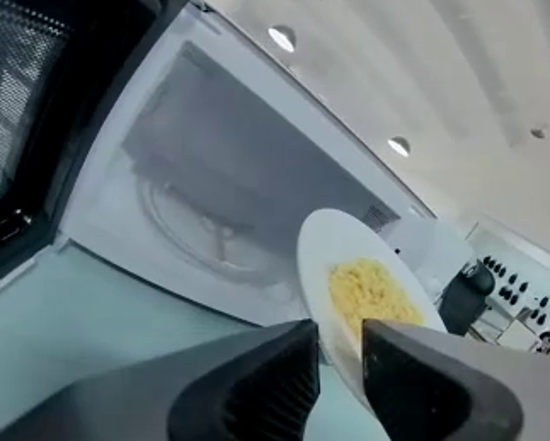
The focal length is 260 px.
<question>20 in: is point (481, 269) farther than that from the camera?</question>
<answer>Yes.</answer>
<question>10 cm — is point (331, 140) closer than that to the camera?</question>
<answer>No.</answer>
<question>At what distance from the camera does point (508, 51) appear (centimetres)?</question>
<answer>About 189.2 cm from the camera.</answer>
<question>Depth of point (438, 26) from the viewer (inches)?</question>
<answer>Maybe 95.2 in.</answer>
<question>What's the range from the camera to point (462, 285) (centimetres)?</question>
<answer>Somewhere near 127.2 cm.</answer>
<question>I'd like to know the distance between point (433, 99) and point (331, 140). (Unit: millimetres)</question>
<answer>Best guess: 5136 mm.</answer>
